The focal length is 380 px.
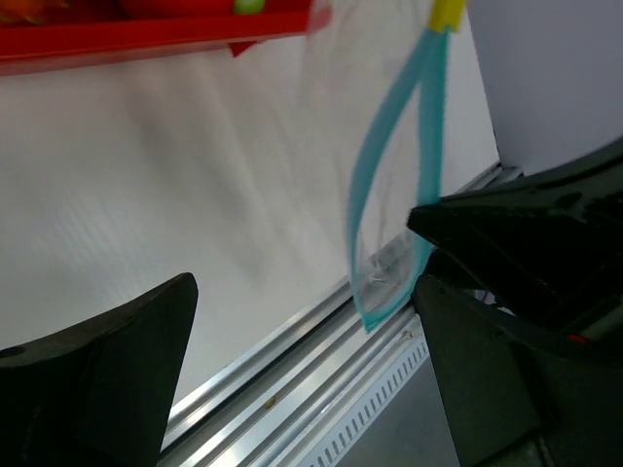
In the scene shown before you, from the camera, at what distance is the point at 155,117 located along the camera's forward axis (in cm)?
28.2

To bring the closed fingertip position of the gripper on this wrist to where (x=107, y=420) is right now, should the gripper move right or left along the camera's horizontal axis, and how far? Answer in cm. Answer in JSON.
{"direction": "left", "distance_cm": 4.4}

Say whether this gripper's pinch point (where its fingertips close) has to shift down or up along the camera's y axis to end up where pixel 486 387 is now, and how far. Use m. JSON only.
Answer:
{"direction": "down", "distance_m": 0.018}

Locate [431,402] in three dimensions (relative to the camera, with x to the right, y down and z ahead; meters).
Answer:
(0.163, 0.227, 0.518)

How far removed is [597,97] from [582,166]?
588 mm

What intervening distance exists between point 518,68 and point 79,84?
2.205 feet

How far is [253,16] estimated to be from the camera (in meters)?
0.248

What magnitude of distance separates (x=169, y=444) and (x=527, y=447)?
0.951 feet

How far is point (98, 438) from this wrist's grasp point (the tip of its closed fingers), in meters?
0.085

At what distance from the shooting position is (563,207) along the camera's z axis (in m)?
0.142

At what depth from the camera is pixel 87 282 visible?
0.252 meters

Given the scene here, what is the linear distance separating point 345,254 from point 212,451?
0.222m

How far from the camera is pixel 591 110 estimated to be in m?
0.604

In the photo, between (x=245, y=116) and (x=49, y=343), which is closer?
(x=49, y=343)

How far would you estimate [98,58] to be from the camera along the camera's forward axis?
0.244m

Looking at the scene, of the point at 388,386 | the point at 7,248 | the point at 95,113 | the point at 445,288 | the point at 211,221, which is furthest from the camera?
the point at 388,386

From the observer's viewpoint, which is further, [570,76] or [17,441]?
[570,76]

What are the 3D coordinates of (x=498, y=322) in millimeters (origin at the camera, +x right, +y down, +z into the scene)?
(47, 22, 95)

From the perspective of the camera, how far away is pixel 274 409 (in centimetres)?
35.2

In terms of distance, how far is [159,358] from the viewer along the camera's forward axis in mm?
111

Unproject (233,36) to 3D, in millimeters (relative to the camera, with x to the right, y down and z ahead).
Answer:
(-50, -127, 238)

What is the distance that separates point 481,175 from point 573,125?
0.184 meters

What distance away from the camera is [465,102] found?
1.919 feet

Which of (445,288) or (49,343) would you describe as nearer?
(49,343)

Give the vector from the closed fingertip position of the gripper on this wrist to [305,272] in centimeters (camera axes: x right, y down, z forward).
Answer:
(-0.6, 1.6, 22.6)

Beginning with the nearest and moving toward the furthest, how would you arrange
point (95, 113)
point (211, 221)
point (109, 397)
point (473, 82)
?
point (109, 397), point (95, 113), point (211, 221), point (473, 82)

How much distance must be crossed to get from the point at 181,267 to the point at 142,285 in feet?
0.103
